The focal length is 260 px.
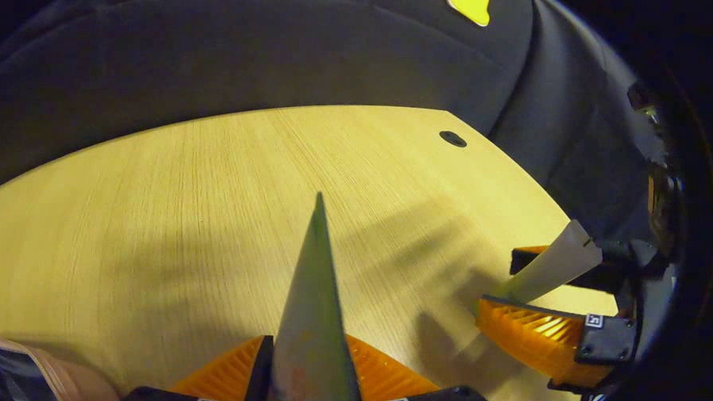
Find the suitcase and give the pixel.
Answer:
[35,368]

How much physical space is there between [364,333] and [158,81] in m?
0.41

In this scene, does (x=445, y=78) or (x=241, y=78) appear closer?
(x=241, y=78)

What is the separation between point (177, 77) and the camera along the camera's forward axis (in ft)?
0.80

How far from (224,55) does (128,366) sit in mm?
399

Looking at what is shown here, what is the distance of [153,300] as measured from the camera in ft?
0.45

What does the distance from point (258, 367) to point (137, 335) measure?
121 millimetres

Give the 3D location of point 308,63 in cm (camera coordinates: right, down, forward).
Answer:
(-6.0, -23.7, 32.9)

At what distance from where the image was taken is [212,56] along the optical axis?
250 mm

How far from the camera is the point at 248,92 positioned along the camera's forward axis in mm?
335

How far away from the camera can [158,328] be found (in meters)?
0.12

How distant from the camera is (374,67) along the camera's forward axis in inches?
14.98

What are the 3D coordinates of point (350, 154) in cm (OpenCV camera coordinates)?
(-0.7, -6.7, 32.8)

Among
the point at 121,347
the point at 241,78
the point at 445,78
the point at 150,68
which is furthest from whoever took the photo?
the point at 445,78

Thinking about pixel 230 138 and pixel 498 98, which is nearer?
pixel 230 138

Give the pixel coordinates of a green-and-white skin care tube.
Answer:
(317, 293)

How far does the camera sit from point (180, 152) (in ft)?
0.86

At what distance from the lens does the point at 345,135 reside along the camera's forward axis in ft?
1.19

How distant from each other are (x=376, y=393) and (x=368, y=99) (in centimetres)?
47.8
